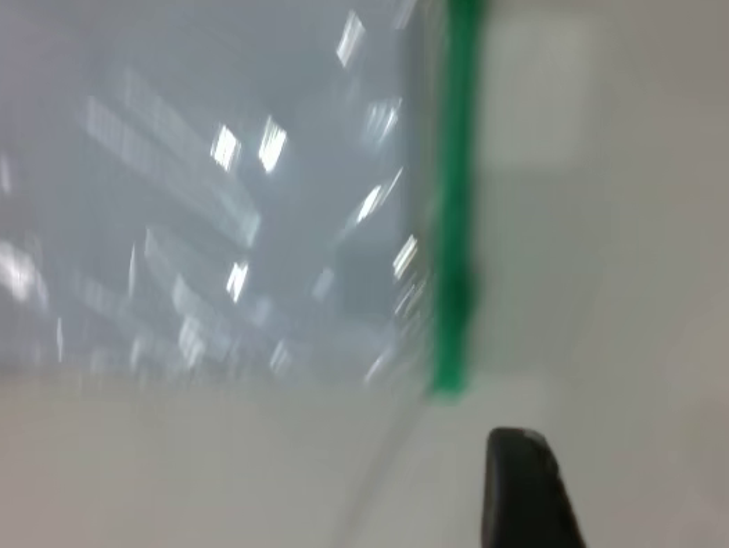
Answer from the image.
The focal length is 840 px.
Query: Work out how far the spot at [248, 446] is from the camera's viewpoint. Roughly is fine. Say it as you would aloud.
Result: two hundred sixty-one millimetres
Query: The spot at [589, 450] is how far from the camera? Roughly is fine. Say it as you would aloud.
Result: two hundred fifty-six millimetres
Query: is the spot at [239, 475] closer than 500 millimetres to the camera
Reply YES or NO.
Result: YES
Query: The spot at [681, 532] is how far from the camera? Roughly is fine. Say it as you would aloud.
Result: two hundred sixty-four millimetres
